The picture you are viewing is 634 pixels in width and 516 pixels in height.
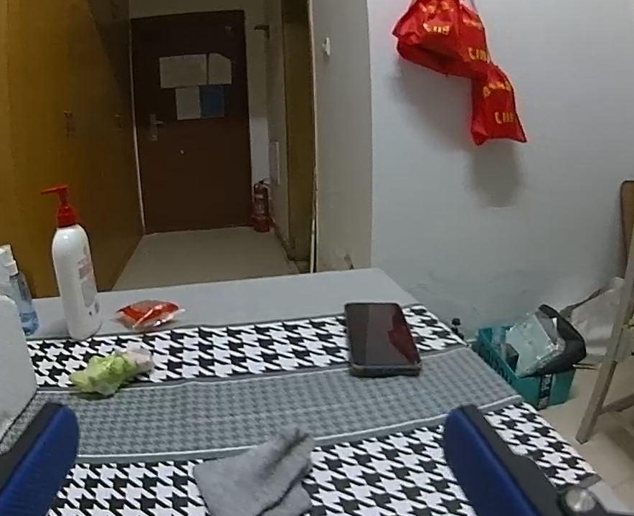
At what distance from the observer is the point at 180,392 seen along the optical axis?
0.409 meters

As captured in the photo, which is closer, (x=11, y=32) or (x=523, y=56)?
(x=11, y=32)

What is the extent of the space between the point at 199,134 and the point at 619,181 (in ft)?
10.902

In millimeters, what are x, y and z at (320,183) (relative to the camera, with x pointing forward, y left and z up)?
(2194, -24, 374)

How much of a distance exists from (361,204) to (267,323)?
3.703 ft

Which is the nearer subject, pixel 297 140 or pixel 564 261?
pixel 564 261

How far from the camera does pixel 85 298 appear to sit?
0.501 metres

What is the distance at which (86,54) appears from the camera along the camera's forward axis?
2.145 m

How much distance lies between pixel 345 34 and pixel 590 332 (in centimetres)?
160.1

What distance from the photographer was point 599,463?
3.706 ft

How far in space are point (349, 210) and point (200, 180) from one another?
2.502 m

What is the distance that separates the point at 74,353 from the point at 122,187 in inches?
115.89

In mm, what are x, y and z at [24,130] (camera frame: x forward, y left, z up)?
(1364, 1099, 509)

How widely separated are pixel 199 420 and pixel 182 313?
239mm

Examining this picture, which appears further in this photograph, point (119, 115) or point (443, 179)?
point (119, 115)

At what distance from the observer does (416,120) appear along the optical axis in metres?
1.459

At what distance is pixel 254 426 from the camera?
0.369 meters

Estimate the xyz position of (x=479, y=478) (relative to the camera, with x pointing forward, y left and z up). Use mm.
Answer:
(89, -39, -50)

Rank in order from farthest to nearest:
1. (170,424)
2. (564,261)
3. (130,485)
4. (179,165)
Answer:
(179,165), (564,261), (170,424), (130,485)

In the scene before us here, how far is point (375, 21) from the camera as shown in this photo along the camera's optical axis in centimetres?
132.7

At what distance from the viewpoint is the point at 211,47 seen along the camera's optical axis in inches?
140.45

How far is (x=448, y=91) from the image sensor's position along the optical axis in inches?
57.11

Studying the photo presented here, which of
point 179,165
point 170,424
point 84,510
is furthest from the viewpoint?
point 179,165
